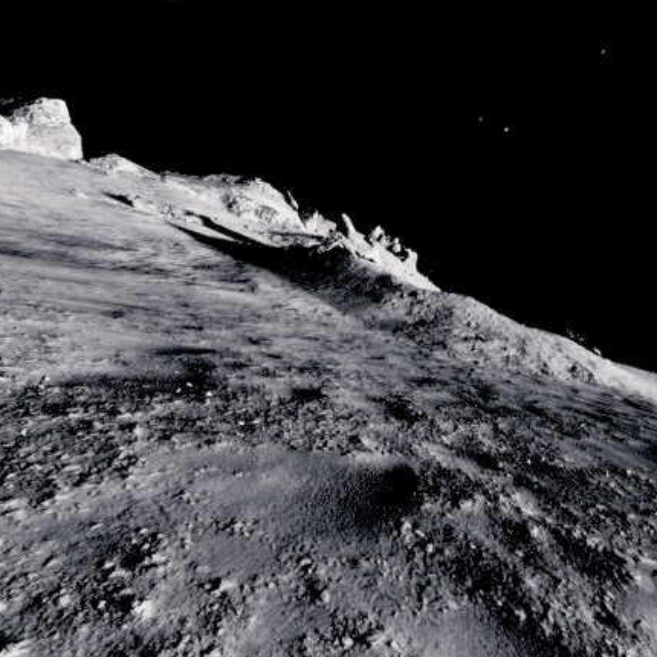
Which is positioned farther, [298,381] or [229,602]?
[298,381]

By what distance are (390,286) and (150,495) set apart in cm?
2460

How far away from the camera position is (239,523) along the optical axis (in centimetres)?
223

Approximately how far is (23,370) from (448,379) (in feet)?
23.6

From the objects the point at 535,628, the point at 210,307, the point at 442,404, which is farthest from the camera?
the point at 210,307

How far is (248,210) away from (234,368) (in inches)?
1858

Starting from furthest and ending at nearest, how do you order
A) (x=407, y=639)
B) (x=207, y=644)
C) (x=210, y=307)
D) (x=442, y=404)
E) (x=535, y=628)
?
(x=210, y=307) → (x=442, y=404) → (x=535, y=628) → (x=407, y=639) → (x=207, y=644)

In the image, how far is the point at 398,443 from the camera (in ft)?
12.9

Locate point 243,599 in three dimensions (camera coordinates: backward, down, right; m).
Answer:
(-1.70, 0.96, -0.30)

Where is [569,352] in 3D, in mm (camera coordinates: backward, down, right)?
(-24342, 1265, 12623)

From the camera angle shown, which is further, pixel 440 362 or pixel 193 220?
pixel 193 220

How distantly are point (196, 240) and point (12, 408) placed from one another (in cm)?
3181

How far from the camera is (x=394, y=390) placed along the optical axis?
667 centimetres

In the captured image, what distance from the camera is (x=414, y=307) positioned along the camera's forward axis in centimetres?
2350

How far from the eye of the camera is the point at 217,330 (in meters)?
9.15

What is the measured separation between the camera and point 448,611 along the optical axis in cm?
175

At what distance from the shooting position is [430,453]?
3.84 m

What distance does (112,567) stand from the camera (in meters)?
1.79

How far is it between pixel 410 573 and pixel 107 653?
1.15 meters

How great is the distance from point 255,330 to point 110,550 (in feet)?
29.2

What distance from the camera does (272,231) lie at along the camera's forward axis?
162ft

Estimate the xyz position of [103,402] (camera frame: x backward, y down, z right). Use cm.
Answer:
(-371, 56, -161)

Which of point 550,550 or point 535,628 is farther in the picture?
point 550,550
